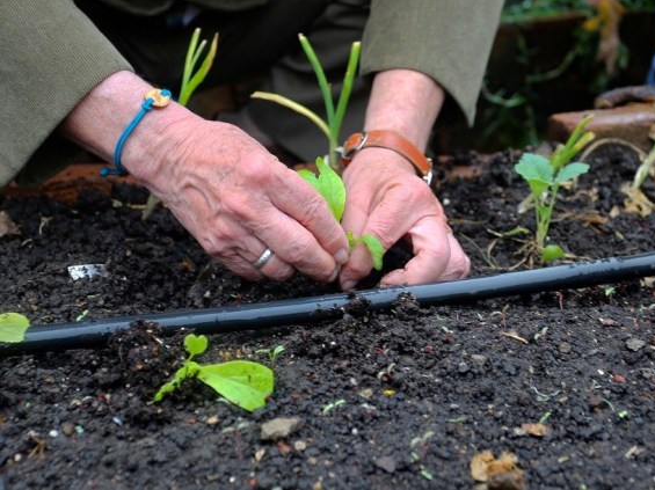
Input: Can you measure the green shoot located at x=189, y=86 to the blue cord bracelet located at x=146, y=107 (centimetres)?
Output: 7.3 cm
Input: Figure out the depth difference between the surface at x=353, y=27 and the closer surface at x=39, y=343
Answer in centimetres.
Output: 37.1 cm
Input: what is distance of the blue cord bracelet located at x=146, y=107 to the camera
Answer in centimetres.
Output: 81.6 cm
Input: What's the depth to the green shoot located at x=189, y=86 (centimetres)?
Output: 88.5 cm
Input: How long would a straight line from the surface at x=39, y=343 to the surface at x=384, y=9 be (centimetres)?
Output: 37.4 cm
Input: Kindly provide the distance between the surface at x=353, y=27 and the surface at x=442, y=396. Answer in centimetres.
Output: 47.4 cm
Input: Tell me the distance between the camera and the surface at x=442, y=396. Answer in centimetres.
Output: 74.1 cm
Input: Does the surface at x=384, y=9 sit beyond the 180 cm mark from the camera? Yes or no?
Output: No
